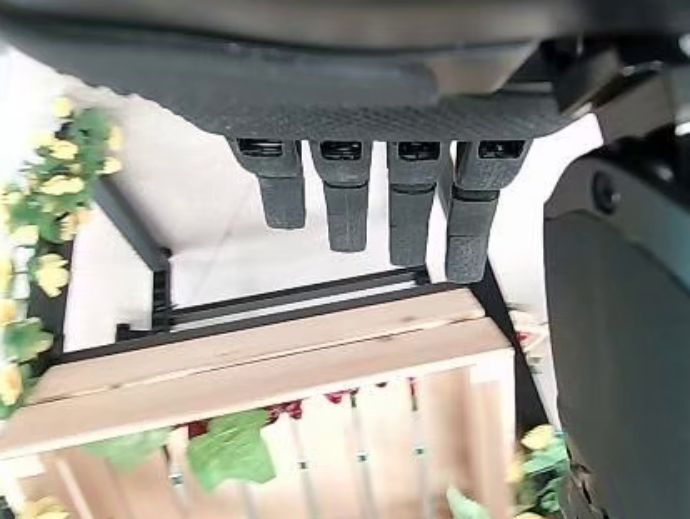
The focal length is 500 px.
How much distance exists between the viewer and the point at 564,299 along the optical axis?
0.253 feet

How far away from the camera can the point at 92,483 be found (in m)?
0.512

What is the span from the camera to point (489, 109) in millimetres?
77

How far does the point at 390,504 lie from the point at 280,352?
0.278m

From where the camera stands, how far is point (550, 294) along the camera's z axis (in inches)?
3.19

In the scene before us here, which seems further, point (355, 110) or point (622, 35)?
point (355, 110)

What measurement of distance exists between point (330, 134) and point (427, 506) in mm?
614

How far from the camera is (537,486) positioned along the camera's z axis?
0.416m

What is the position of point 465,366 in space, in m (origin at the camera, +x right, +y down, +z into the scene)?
(0.107, 0.093, 0.432)

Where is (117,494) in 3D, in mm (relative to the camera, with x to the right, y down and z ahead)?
(-242, 251, 534)

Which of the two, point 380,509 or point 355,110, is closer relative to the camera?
point 355,110

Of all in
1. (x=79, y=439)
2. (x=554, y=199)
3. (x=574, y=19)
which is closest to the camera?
(x=574, y=19)

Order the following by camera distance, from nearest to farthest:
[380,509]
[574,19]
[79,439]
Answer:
1. [574,19]
2. [79,439]
3. [380,509]

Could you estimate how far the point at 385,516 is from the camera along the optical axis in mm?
611

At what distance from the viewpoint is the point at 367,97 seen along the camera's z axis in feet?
0.207

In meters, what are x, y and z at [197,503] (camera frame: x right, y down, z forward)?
(-0.168, 0.278, 0.566)

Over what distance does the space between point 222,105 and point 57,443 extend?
1.444 feet

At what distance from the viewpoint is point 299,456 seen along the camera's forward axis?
0.560m

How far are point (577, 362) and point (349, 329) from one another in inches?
16.35

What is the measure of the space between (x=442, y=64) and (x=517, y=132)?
0.031 m

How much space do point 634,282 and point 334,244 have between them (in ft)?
0.444

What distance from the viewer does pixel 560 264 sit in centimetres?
7.7
